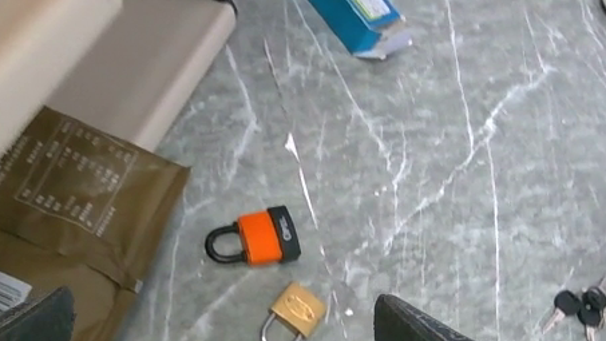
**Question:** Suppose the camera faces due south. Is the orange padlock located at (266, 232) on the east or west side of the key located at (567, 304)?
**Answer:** east

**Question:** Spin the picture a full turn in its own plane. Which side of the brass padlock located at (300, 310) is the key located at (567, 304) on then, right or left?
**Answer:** right

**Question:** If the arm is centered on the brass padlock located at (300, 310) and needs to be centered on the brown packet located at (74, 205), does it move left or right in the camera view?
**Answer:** left

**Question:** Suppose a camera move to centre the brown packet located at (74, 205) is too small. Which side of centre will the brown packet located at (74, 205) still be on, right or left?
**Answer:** left

